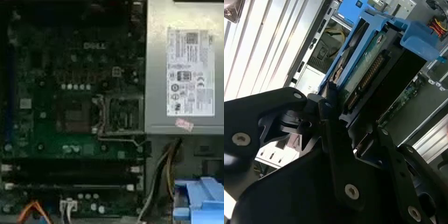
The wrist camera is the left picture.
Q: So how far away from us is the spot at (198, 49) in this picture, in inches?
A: 16.1
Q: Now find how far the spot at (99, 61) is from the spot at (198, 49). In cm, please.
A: 17.9
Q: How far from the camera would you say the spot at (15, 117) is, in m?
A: 0.571
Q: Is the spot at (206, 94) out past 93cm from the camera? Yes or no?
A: no
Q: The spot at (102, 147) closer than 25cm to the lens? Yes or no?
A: no
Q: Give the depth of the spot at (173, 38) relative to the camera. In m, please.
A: 0.412
